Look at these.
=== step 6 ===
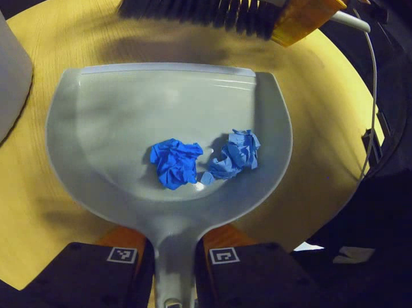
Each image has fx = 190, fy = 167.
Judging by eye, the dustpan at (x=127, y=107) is 13.6 centimetres from the camera.
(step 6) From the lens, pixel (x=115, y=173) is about 13.5 centimetres away.
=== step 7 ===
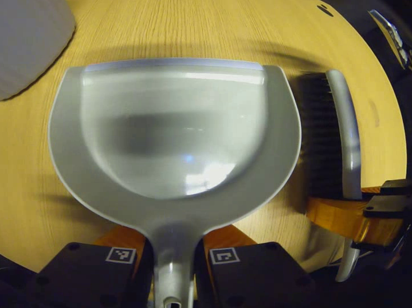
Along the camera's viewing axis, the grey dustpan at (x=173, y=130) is 14.8 centimetres out.
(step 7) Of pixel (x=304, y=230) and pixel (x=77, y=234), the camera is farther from pixel (x=304, y=230).
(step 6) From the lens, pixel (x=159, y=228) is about 10.6 centimetres away.
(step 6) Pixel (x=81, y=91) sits 12.3 centimetres from the camera.
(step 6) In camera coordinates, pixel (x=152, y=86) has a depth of 13.9 centimetres.
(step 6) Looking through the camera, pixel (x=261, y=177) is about 14.5 centimetres away.
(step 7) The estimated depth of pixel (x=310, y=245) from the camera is 17.0 centimetres.
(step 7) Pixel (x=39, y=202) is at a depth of 12.3 centimetres.
